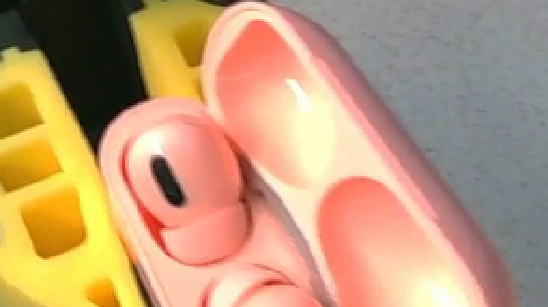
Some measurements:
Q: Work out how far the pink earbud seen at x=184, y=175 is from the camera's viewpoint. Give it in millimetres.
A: 99 millimetres
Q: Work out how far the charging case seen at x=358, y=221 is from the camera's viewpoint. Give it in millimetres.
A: 91 millimetres
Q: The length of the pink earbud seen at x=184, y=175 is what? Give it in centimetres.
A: 2.1 centimetres
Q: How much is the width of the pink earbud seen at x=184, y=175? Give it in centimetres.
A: 1.4 centimetres
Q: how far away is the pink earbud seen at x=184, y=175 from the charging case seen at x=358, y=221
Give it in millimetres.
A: 24 millimetres
